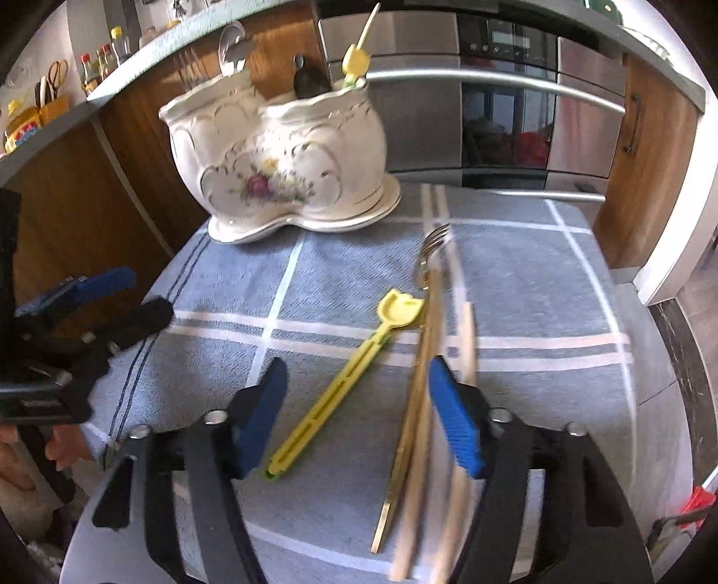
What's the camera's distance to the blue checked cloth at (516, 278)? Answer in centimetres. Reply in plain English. 17.3 cm.
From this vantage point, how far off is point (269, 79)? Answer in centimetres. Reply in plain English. 31.2 cm.
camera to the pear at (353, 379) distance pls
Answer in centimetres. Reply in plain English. I can't tell, because I don't see any pear.
